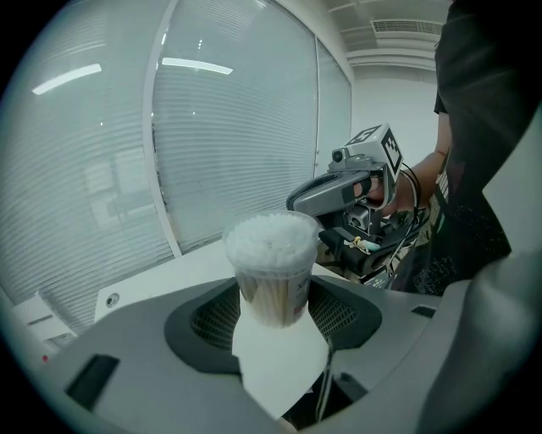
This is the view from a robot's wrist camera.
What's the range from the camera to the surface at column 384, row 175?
5in.
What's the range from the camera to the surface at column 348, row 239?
32in.
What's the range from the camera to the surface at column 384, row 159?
5in.
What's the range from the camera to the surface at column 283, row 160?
29in.
